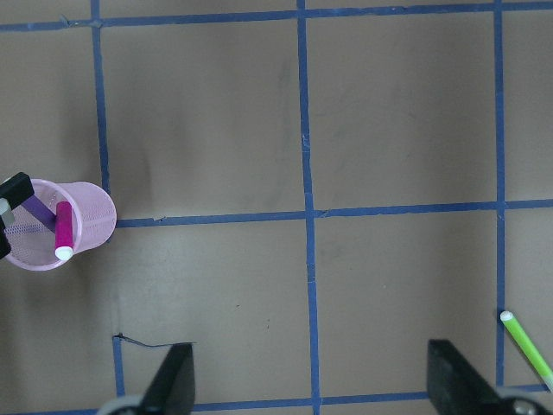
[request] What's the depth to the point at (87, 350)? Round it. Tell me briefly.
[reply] Along the camera's viewing axis, the point at (87, 350) is 50 cm out.
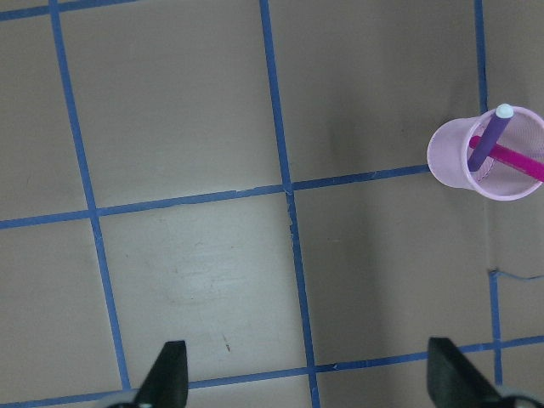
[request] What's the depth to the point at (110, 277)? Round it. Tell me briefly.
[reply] Along the camera's viewing axis, the point at (110, 277) is 49 cm out.
